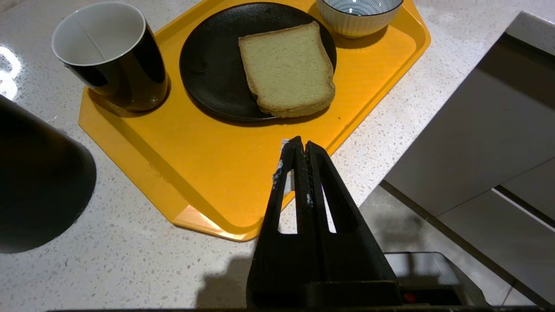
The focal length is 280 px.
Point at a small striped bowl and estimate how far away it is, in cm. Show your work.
Pixel: (357, 17)
Opposite edges: (323, 19), (392, 19)
Size in pixels = 392 - 323 = 69 px
Actual size ~ 8.5 cm
Depth = focal length * actual size / size in pixels = 280 * 8.5 / 69 = 34.5 cm
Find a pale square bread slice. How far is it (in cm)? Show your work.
Pixel: (284, 55)
Opposite edges: (247, 81), (331, 63)
Size in pixels = sqrt((331 - 247)**2 + (81 - 63)**2) = 86 px
Actual size ~ 10.2 cm
Depth = focal length * actual size / size in pixels = 280 * 10.2 / 86 = 33.2 cm
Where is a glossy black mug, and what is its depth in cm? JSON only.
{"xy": [105, 47], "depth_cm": 32.0}
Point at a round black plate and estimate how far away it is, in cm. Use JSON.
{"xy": [210, 63], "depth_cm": 37.2}
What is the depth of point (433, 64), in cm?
38.1
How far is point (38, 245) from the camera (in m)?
0.283
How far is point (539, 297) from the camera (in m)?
0.944
